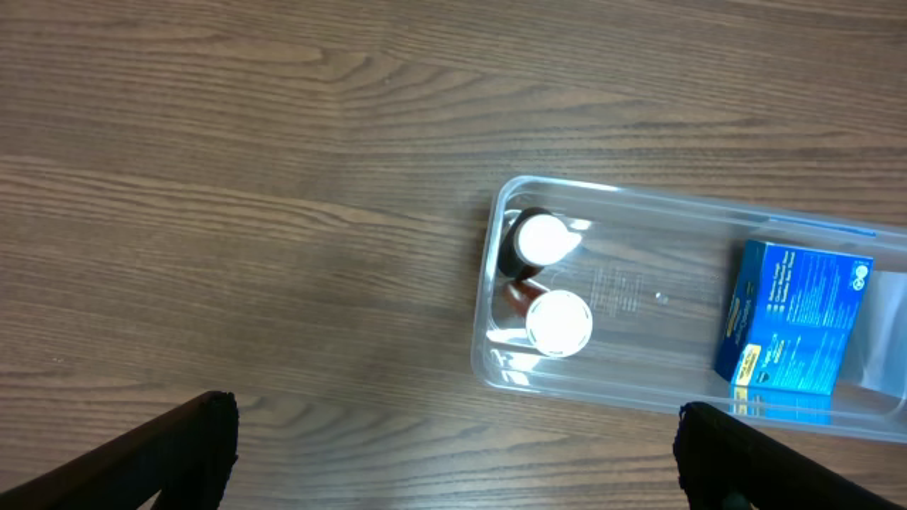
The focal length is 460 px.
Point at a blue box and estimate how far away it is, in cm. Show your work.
Location: (801, 284)
Opposite edges: (774, 389), (810, 249)
Span in pixels = √((810 − 774)² + (389 − 249)²) = 145 px
Physical span ≈ 11.0 cm
Depth = focal length × physical span / span in pixels = 460 × 11.0 / 145 = 34.9 cm
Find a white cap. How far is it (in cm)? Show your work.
Location: (559, 316)
Opposite edges: (526, 323), (591, 323)
Span in pixels = 591 − 526 = 65 px
Physical span ≈ 3.3 cm
Depth = focal length × physical span / span in pixels = 460 × 3.3 / 65 = 23.4 cm
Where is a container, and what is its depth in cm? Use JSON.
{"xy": [646, 268], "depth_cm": 38.1}
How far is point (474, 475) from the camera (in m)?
0.375
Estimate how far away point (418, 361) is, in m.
0.373
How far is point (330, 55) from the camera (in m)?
0.368
